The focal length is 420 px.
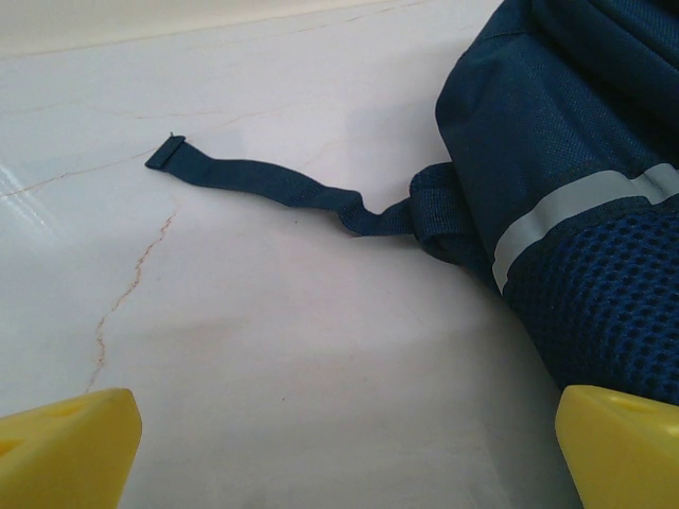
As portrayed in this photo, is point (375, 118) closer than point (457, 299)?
No

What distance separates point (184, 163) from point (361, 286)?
0.436 feet

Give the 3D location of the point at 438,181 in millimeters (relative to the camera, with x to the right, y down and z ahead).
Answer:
(43, -31, 182)

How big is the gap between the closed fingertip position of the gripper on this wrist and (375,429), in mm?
58

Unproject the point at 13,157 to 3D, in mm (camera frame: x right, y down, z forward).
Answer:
(-208, -61, 262)

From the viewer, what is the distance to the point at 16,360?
0.564ft

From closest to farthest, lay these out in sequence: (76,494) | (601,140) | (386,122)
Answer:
(76,494) < (601,140) < (386,122)

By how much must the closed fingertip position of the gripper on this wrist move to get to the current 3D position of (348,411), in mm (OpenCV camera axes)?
(1, 22, 56)

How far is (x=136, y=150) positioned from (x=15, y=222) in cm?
7.6

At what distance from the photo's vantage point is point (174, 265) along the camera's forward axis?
19.7cm

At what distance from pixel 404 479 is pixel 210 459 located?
0.217 ft

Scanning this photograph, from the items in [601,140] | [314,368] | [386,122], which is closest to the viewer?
[601,140]

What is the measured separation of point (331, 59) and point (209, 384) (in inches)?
9.82

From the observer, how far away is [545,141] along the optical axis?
0.13m

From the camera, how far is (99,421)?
0.265 ft

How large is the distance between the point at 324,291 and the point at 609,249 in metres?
0.11

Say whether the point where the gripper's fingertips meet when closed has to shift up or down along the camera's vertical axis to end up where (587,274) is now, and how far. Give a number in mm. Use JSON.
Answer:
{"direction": "up", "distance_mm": 29}

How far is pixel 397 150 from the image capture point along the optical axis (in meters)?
0.24

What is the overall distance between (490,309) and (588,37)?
10.4cm

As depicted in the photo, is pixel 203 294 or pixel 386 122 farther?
pixel 386 122

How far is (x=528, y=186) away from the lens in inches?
5.17

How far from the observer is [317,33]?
1.112ft

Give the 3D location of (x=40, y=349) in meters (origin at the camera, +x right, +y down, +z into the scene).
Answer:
(-0.126, 0.040, 0.174)

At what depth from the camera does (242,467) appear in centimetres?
14.0

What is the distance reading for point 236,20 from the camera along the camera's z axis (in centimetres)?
37.2

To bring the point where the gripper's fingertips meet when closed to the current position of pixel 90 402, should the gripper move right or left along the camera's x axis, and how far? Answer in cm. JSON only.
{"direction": "left", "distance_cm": 5.2}

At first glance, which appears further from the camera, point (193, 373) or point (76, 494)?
point (193, 373)
